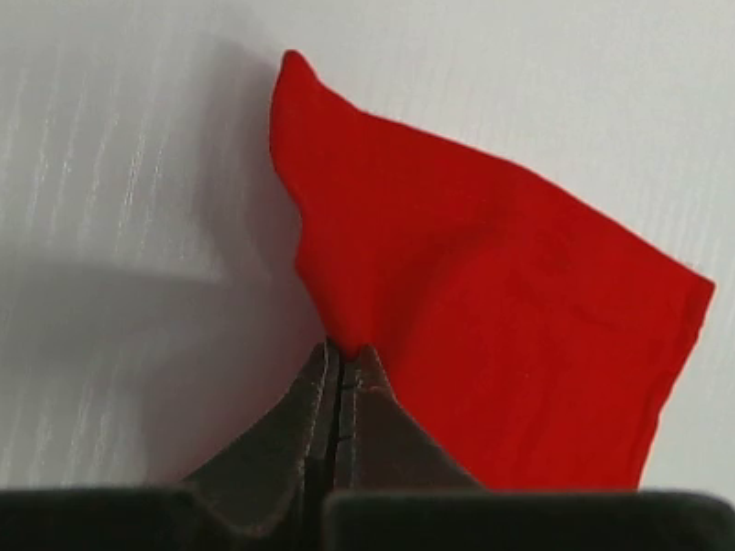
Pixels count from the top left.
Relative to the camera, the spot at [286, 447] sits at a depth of 0.091 m.
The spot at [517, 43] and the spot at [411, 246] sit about 0.059 m from each other.
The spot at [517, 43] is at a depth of 0.177 m.
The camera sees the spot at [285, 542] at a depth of 0.051 m.
